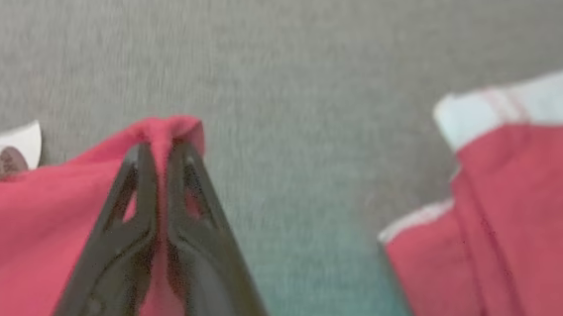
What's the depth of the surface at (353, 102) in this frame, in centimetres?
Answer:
Maybe 17.7 centimetres.
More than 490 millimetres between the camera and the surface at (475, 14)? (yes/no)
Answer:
no
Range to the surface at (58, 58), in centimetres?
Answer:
17.2 centimetres or so.
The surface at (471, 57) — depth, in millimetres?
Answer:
196 millimetres.
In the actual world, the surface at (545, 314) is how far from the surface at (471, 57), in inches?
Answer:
I'd say 4.1 inches.
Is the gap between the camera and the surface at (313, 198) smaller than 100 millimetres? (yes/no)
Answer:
no
